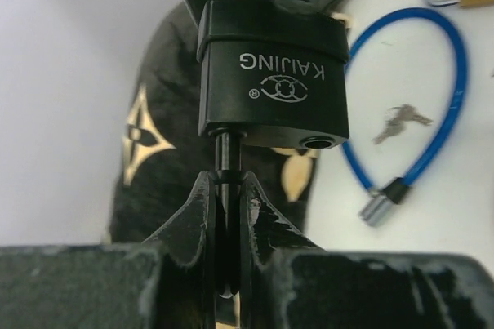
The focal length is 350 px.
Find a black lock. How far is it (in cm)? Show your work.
Location: (271, 51)
Edges: (202, 73), (343, 73)
Size in pixels = 343 - 202 = 141 px
True size: about 5.0 cm
Depth = focal length * true size / size in pixels = 350 * 5.0 / 141 = 12.4 cm
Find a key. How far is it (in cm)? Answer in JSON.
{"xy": [393, 128], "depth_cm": 40.4}
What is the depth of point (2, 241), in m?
0.581
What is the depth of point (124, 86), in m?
0.697
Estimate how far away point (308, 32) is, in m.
0.123
